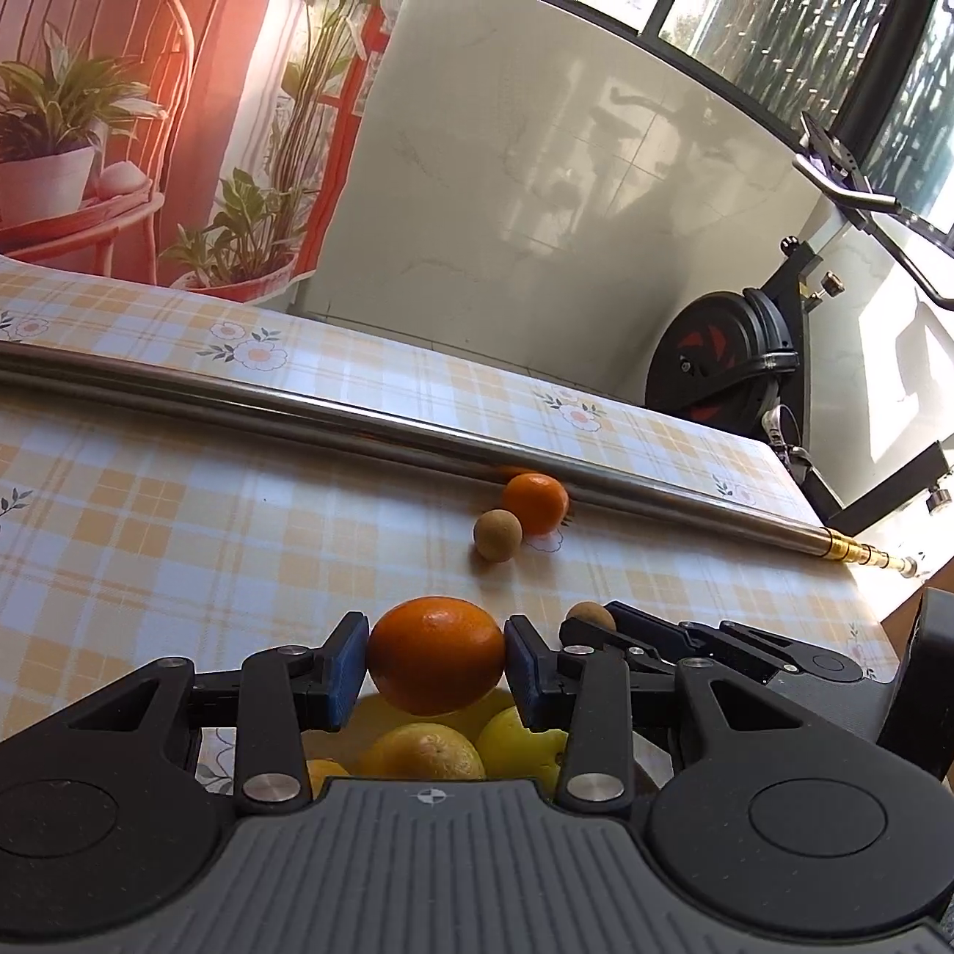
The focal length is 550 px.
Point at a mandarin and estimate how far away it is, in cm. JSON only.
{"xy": [433, 650], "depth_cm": 12.4}
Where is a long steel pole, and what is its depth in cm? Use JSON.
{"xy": [318, 422], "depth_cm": 30.5}
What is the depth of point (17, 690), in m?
0.163
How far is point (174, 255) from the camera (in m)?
0.741
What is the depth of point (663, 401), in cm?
133.1
